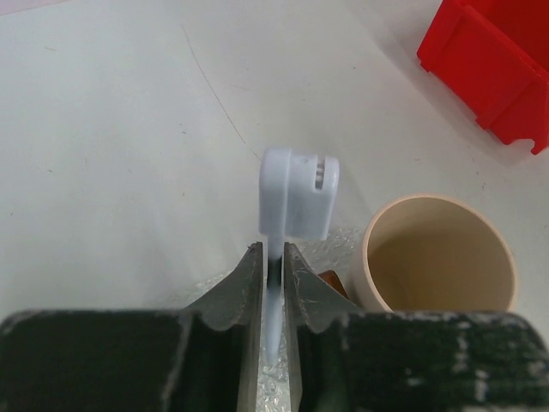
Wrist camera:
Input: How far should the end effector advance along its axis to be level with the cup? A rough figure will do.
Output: 35 mm
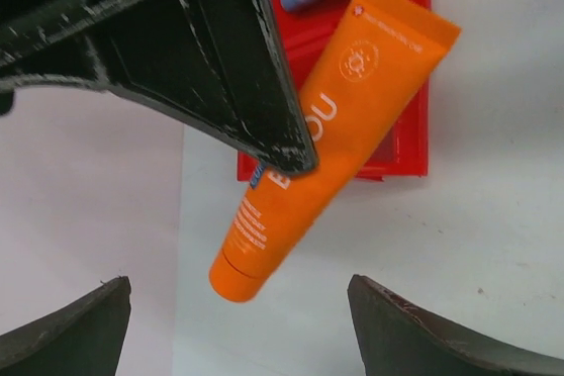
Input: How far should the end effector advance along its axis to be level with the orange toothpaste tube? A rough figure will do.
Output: 41 mm
